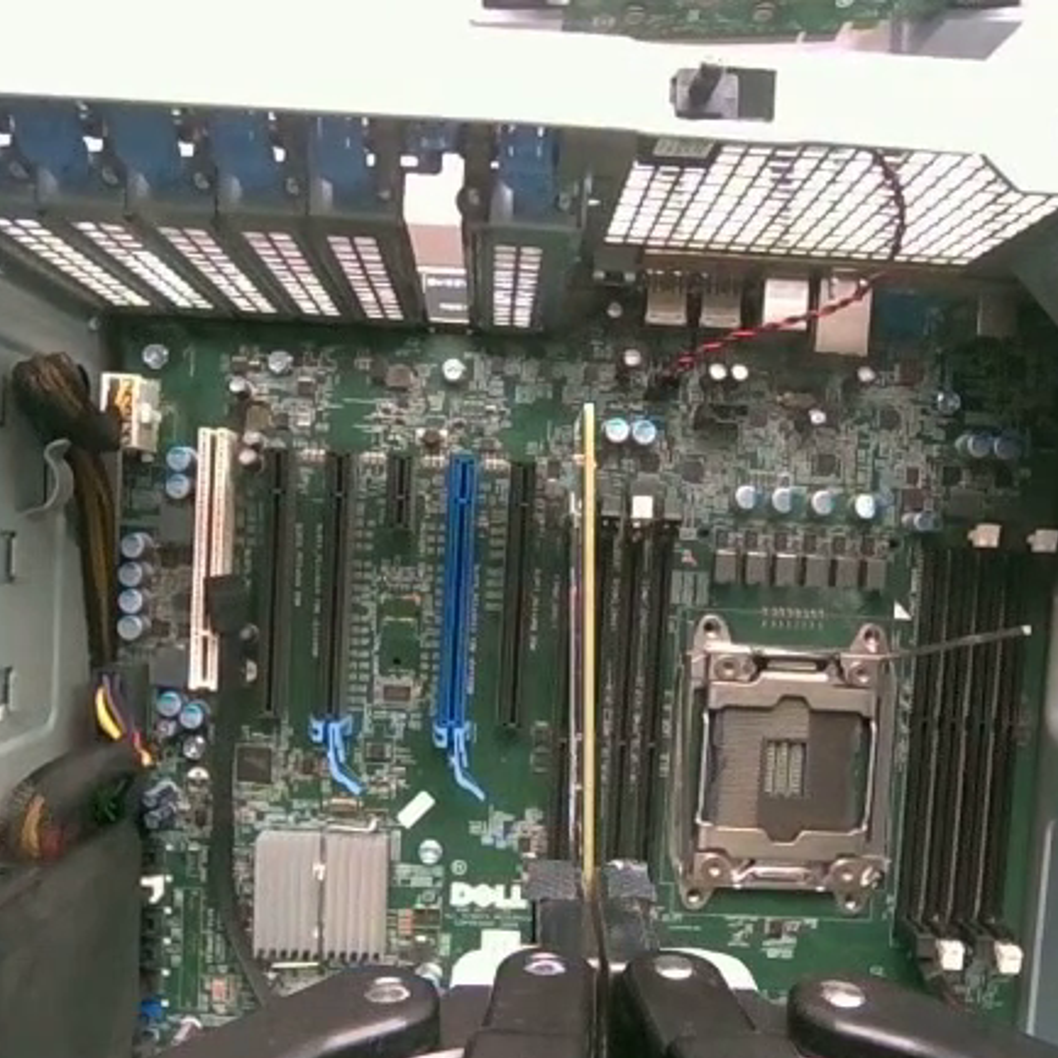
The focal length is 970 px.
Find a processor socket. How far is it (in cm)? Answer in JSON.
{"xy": [780, 770], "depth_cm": 33.5}
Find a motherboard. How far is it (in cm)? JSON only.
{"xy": [411, 550], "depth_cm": 33.0}
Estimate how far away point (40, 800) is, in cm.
26.1
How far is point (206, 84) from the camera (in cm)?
17.3
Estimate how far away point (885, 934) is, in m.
0.34
